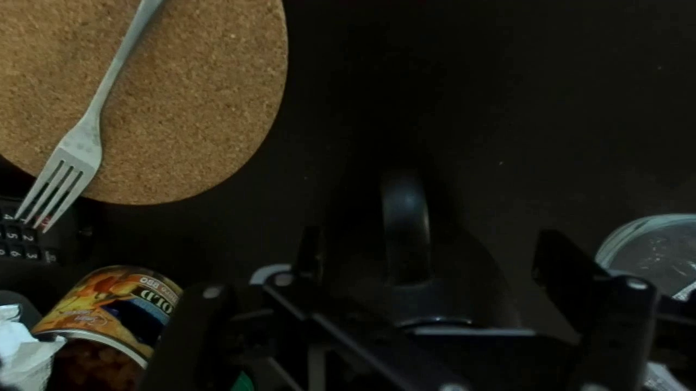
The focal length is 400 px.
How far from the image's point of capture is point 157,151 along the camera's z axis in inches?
8.65

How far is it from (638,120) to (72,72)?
306mm

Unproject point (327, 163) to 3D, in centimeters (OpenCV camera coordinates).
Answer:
(-1.4, -2.0, 23.6)

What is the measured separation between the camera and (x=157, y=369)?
0.081 m

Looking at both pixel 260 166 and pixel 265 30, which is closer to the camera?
pixel 265 30

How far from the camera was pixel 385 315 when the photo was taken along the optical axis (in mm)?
151

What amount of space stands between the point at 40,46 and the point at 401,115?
0.185 m

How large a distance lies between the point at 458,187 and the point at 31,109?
0.783 feet

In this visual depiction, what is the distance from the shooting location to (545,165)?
0.239 meters

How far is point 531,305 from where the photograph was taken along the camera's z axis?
0.929ft

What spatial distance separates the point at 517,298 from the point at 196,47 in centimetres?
25.7

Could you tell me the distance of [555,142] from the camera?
0.233 m

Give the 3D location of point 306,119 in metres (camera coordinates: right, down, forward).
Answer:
(-0.025, -0.044, 0.225)

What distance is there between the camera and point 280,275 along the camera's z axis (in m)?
0.115

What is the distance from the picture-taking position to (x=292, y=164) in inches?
9.27

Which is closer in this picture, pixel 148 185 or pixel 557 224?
pixel 148 185

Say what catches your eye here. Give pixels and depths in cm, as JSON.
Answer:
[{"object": "handle", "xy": [406, 227], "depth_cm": 15.6}, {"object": "BBQ-labelled can", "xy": [111, 304], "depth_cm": 22.5}]
